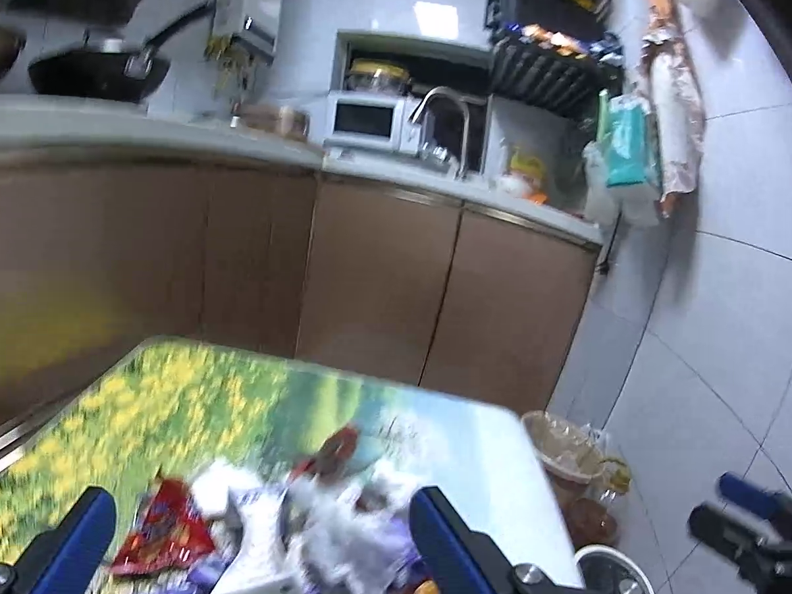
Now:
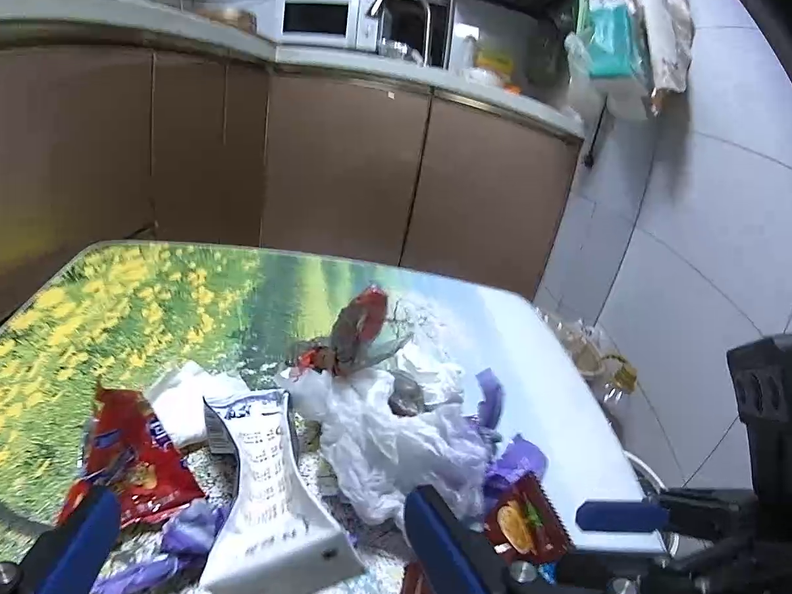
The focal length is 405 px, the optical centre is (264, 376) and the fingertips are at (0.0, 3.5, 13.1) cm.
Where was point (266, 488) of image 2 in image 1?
[258, 549]
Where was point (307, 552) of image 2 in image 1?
[272, 585]
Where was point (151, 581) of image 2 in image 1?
out of view
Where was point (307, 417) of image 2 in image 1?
[299, 508]
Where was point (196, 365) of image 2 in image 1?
[226, 460]
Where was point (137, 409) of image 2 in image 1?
[182, 490]
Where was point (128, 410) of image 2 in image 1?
[176, 491]
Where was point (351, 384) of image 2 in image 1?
[330, 489]
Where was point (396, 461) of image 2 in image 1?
[347, 543]
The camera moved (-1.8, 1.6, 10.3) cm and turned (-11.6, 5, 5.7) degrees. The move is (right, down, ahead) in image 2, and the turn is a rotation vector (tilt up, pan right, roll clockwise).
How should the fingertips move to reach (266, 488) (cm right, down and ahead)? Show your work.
Match in image 1: (258, 549)
Lens distortion: too large to triangulate
Depth by eye ≈ 16.0 cm
Right of the camera = (x − centre x) × depth / focal length = (266 − 264) × 16.0 / 405 = 0.1 cm
Down from the camera = (y − centre y) × depth / focal length = (488 − 376) × 16.0 / 405 = 4.4 cm
Offset = (right, down, depth) − fingertips = (0.1, 4.4, 16.0) − (0.0, 3.5, 13.1) = (0.1, 0.9, 2.9) cm
Between the fingers? no
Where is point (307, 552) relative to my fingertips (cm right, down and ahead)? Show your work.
Match in image 1: (272, 585)
Lens distortion: too large to triangulate
Depth by eye ≈ 12.1 cm
Right of the camera ≈ 1.4 cm
Down from the camera ≈ 5.7 cm
Offset = (right, down, depth) − fingertips = (1.4, 5.7, 12.1) − (0.0, 3.5, 13.1) = (1.4, 2.2, -1.0) cm
Between the fingers? no
